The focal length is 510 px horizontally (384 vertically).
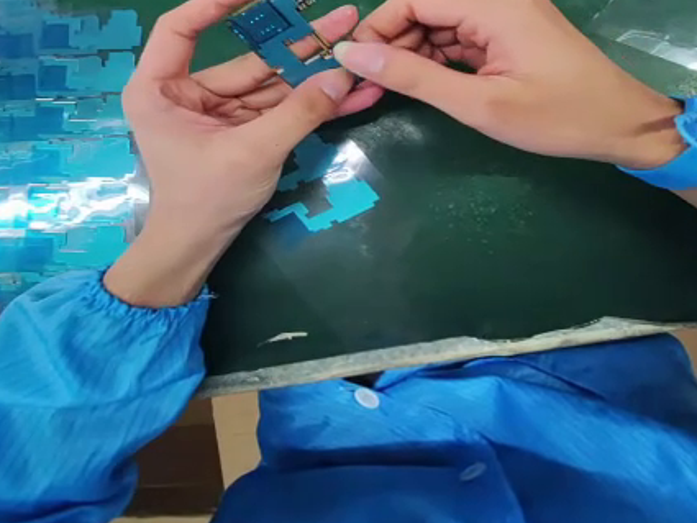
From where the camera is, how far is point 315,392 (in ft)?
1.495

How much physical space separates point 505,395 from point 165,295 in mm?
236

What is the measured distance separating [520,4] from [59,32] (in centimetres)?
28.4

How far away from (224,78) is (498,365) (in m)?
0.332

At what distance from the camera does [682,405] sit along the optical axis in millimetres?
461

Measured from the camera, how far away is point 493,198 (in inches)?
11.57

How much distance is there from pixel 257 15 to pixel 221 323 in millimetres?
243

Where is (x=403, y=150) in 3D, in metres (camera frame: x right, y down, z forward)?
(0.032, -0.083, 0.287)

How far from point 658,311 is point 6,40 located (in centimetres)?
44.3

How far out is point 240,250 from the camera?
12.68 inches

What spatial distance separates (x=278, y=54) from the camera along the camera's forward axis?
190mm

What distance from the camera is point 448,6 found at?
17.5 cm

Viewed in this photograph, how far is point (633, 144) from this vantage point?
201mm

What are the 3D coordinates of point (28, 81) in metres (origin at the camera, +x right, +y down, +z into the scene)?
(-0.206, -0.147, 0.291)

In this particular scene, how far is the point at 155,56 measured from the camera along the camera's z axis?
0.606 ft

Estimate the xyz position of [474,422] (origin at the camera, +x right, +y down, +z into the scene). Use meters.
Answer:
(0.083, 0.134, 0.410)

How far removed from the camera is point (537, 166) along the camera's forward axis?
0.934ft
